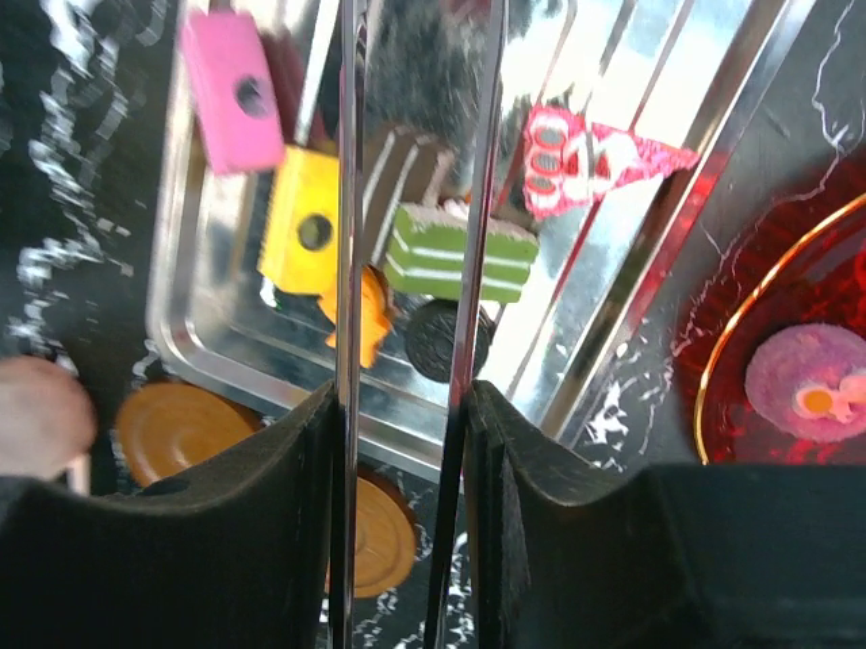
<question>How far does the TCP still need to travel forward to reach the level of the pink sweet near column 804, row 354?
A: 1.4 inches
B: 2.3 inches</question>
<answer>B</answer>
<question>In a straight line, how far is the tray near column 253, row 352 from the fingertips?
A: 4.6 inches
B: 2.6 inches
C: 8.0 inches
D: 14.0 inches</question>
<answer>C</answer>
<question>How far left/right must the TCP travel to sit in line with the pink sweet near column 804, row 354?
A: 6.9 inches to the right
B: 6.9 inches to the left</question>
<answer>A</answer>
